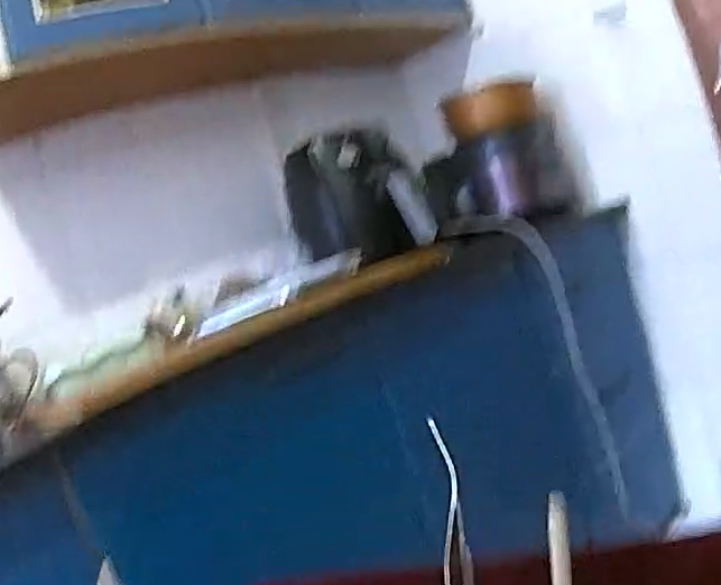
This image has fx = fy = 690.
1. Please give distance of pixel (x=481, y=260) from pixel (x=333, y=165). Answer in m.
0.33
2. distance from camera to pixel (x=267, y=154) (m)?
1.56
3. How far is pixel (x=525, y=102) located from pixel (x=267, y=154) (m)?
0.58
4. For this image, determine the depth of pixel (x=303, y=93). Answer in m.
1.64
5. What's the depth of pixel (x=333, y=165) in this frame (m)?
1.28
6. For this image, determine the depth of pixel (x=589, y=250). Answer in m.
1.40
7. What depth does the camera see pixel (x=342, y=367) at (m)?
0.98
